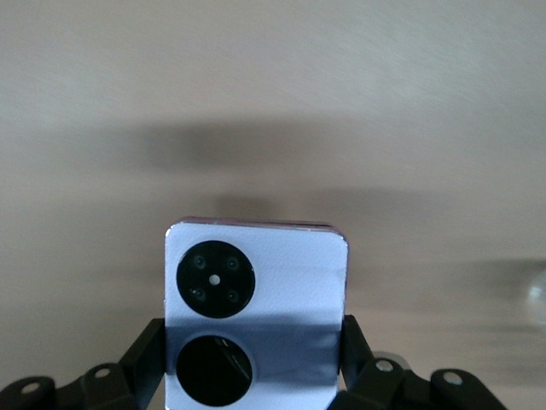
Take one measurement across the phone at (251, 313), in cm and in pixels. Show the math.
True span ≈ 7.0 cm
Edges: (165, 313), (343, 313)
Span in pixels = 343 - 165 = 178 px
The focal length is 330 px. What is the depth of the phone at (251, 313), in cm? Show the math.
Distance from the camera = focal length · true span / span in pixels = 330 · 7.0 / 178 = 13.0 cm
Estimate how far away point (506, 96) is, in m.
0.189
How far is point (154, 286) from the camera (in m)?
0.248
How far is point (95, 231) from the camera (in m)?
0.240
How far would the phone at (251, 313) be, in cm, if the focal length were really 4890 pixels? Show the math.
Distance from the camera = focal length · true span / span in pixels = 4890 · 7.0 / 178 = 192.3 cm
